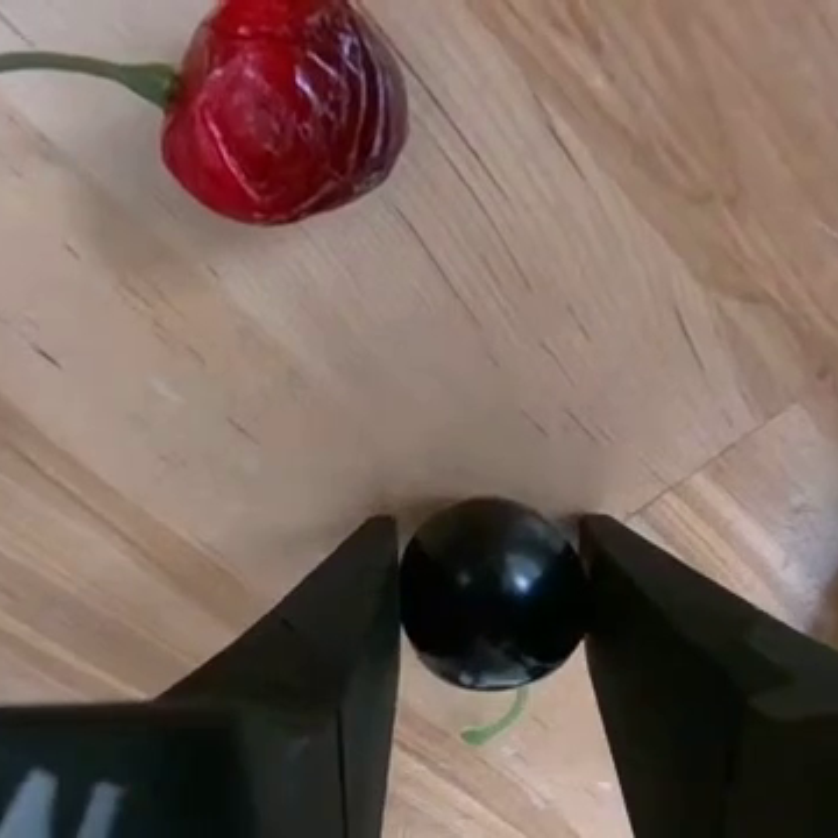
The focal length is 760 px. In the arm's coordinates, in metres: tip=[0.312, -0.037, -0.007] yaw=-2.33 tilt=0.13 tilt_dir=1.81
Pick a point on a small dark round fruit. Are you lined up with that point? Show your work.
Small dark round fruit: at (492, 566)
Spot straight below the gripper: (500, 548)
Gap right in the picture ≈ -0.002 m
Gap up in the picture ≈ 0.008 m, after correcting for the viewing angle (in raw pixels, the point is below the landing spot)
Picture right, in the arm's axes = (cos(yaw), sin(yaw)) = (cos(-2.33), sin(-2.33)) = (-0.688, -0.725)
Picture up, in the arm's axes = (-sin(yaw), cos(yaw)) = (0.725, -0.688)
Move = gap right * picture right + gap up * picture up = -0.002 * (-0.688, -0.725) + 0.008 * (0.725, -0.688) = (0.007, -0.004) m
Goal = tip + move = (0.312, -0.037) + (0.007, -0.004) = (0.319, -0.041) m
Distance to move = sqrt(0.007^2 + (-0.004)^2) = 0.008 m
Lined up (within 0.02 m)? 0.008 < 0.02, so yes
